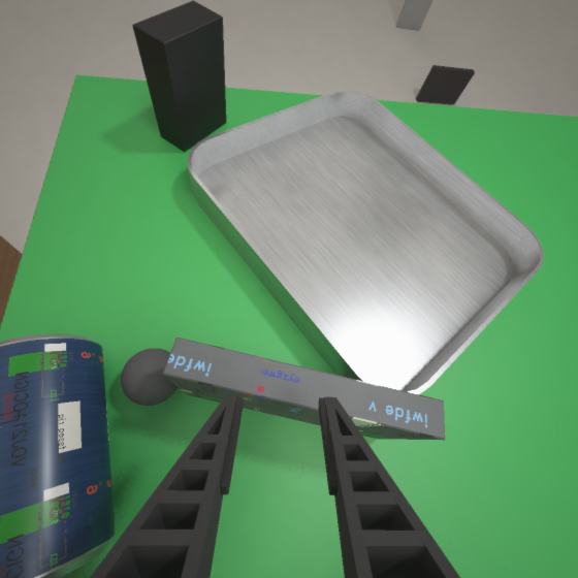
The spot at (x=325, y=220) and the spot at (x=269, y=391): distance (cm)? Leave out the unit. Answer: 21.8
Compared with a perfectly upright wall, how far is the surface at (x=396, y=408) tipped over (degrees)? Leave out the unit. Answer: 90
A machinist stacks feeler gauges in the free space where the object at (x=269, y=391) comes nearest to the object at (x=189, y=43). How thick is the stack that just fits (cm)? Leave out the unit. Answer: 24.6
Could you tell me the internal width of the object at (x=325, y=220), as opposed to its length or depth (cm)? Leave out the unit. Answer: 25.7
